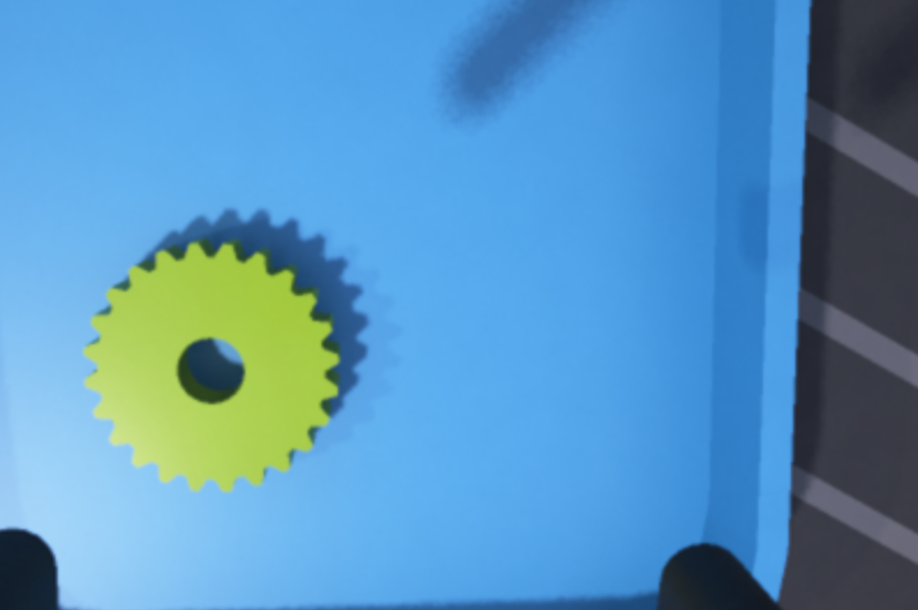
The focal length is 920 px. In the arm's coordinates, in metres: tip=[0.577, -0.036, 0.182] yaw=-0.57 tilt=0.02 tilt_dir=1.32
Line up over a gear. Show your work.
Gear: pixel (193, 410)
Where the gripper would land: (363, 371)
Gap right in the picture ~ -0.040 m
Gap up in the picture ~ -0.008 m
Picture right, in the arm's axes = (cos(yaw), sin(yaw)) = (cos(-0.57), sin(-0.57)) = (0.842, -0.540)
Picture up, in the arm's axes = (-sin(yaw), cos(yaw)) = (0.540, 0.842)
Move = gap right * picture right + gap up * picture up = -0.040 * (0.842, -0.540) + (-0.008) * (0.540, 0.842) = (-0.038, 0.015) m
New position = tip + move = (0.577, -0.036) + (-0.038, 0.015) = (0.539, -0.021) m
Length of the move = sqrt((-0.038)**2 + 0.015**2) = 0.041 m
Lined up before moving (within 0.02 m)? 0.041 >= 0.02, so no
